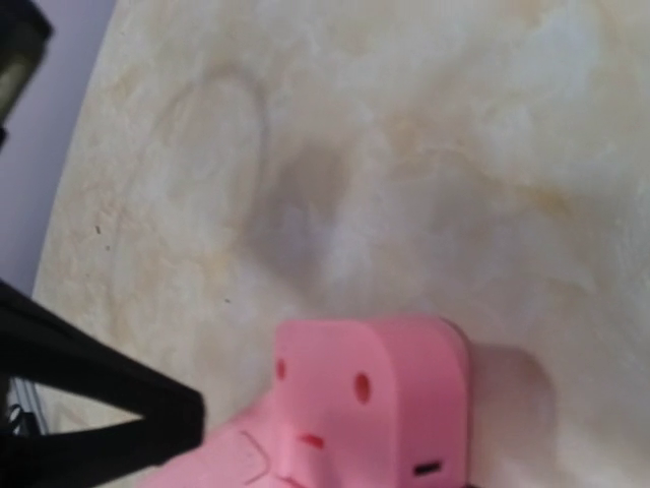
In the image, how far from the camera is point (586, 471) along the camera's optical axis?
4.52 inches

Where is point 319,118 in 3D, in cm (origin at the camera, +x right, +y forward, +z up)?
(0.0, 19.9, 4.9)

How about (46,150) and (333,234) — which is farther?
(46,150)

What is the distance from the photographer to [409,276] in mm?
161

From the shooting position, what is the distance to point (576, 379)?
0.12 m

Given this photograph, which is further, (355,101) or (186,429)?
(355,101)

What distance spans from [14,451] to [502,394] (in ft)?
0.46

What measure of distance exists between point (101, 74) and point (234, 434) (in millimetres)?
362

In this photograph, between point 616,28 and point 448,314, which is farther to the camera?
point 448,314

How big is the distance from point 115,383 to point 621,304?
12.8 centimetres

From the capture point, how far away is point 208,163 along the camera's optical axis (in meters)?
0.26

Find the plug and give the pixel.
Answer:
(370, 392)

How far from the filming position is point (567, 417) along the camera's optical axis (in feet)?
0.40

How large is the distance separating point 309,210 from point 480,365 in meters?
0.09

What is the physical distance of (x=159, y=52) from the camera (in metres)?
0.32

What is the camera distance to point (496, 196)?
0.466 feet

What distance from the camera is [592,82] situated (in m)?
0.12

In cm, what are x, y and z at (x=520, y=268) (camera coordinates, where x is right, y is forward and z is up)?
(5.4, 13.5, -0.7)
